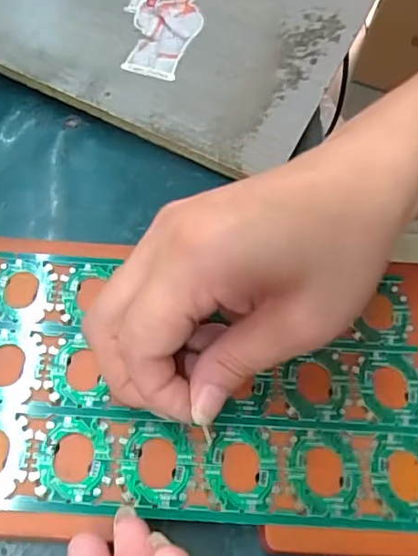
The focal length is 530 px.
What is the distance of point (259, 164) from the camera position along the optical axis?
0.32 meters

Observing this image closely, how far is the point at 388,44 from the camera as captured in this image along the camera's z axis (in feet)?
5.03

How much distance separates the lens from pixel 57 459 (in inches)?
8.09

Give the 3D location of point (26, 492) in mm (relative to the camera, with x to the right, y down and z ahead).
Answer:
(-72, 85, 196)

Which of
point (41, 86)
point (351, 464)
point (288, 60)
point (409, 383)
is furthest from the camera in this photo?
point (288, 60)

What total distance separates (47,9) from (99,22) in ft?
0.12

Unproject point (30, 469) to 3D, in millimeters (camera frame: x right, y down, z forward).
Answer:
(-72, 77, 201)

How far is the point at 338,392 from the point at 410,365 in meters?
0.04

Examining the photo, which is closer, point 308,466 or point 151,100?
point 308,466

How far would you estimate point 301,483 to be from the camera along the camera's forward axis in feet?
0.70

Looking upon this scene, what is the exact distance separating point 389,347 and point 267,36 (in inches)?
9.13

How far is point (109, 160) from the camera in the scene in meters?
0.32

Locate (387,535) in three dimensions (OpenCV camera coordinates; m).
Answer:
(0.068, 0.101, 0.207)

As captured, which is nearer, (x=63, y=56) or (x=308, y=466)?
(x=308, y=466)

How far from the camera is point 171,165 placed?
327mm

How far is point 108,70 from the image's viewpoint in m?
0.34

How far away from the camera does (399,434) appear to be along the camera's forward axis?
0.758 ft

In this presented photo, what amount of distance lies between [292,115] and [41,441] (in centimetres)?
24.2

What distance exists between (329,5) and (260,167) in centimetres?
15.4

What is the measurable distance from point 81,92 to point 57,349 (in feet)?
0.56

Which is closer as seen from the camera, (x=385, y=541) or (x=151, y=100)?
(x=385, y=541)

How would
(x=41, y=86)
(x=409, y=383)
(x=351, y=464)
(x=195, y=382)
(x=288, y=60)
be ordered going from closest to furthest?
(x=195, y=382), (x=351, y=464), (x=409, y=383), (x=41, y=86), (x=288, y=60)

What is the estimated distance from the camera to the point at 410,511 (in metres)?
0.21
